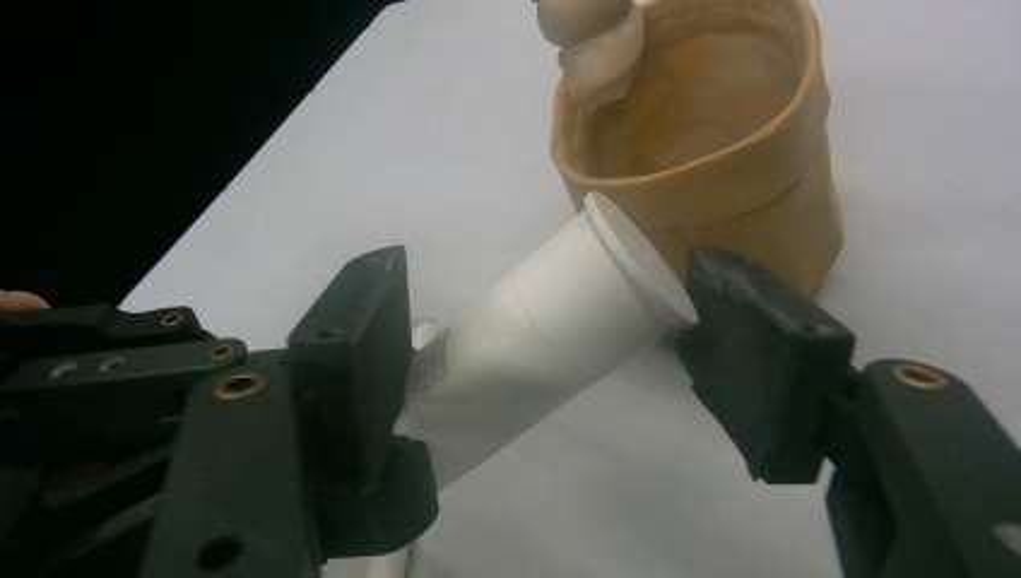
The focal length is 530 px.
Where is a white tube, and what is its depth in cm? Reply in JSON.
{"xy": [591, 299], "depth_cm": 8.6}
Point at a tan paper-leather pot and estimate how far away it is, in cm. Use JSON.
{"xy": [735, 121], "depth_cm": 18.1}
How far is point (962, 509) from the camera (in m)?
0.048
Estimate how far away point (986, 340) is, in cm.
13.5
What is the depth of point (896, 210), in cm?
16.5
